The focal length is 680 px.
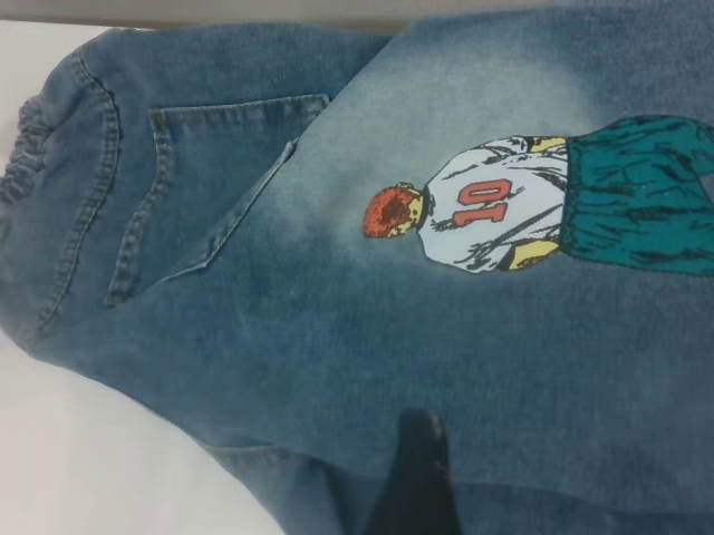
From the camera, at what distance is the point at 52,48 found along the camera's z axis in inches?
20.96

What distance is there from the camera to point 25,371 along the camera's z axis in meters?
0.399

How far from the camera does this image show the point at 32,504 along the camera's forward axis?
1.182 ft

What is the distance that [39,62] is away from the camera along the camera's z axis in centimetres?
53.5

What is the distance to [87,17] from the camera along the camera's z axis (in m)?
0.541

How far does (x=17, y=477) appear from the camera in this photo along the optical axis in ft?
1.226
